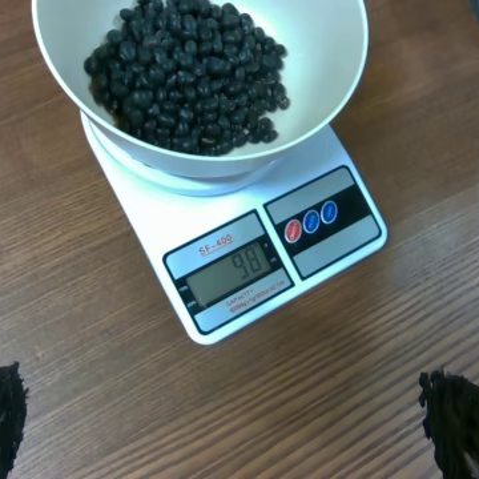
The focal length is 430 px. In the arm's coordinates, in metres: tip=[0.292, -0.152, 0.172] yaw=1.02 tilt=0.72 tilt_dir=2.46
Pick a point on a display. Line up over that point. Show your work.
Display: at (241, 266)
Where the gripper would land: (198, 367)
Offset right in the picture: about 0.024 m
Offset up in the picture: about 0.062 m
Picture right, in the arm's axes = (cos(yaw), sin(yaw)) = (cos(1.02), sin(1.02)) = (0.523, 0.852)
Picture up, in the arm's axes = (-sin(yaw), cos(yaw)) = (-0.852, 0.523)
Move = offset right * picture right + offset up * picture up = 0.024 * (0.523, 0.852) + 0.062 * (-0.852, 0.523) = (-0.040, 0.053) m
New position = tip + move = (0.292, -0.152) + (-0.040, 0.053) = (0.252, -0.099) m
Length of the move = sqrt((-0.040)^2 + 0.053^2) = 0.066 m
Already lined up (within 0.02 m)? 0.066 >= 0.02, so no
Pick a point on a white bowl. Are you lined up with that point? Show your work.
White bowl: at (318, 27)
Where the gripper would land: (198, 367)
Offset right in the picture: about 0.062 m
Offset up in the picture: about 0.199 m
Picture right, in the arm's axes = (cos(yaw), sin(yaw)) = (cos(1.02), sin(1.02)) = (0.523, 0.852)
Picture up, in the arm's axes = (-sin(yaw), cos(yaw)) = (-0.852, 0.523)
Move = offset right * picture right + offset up * picture up = 0.062 * (0.523, 0.852) + 0.199 * (-0.852, 0.523) = (-0.137, 0.157) m
New position = tip + move = (0.292, -0.152) + (-0.137, 0.157) = (0.155, 0.005) m
Length of the move = sqrt((-0.137)^2 + 0.157^2) = 0.208 m
Lined up (within 0.02 m)? 0.208 >= 0.02, so no
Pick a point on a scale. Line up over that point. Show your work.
Scale: at (250, 237)
Where the gripper would land: (198, 367)
Offset right in the picture: about 0.029 m
Offset up in the picture: about 0.080 m
Picture right, in the arm's axes = (cos(yaw), sin(yaw)) = (cos(1.02), sin(1.02)) = (0.523, 0.852)
Picture up, in the arm's axes = (-sin(yaw), cos(yaw)) = (-0.852, 0.523)
Move = offset right * picture right + offset up * picture up = 0.029 * (0.523, 0.852) + 0.080 * (-0.852, 0.523) = (-0.053, 0.067) m
New position = tip + move = (0.292, -0.152) + (-0.053, 0.067) = (0.239, -0.085) m
Length of the move = sqrt((-0.053)^2 + 0.067^2) = 0.085 m
Already lined up (within 0.02 m)? 0.085 >= 0.02, so no
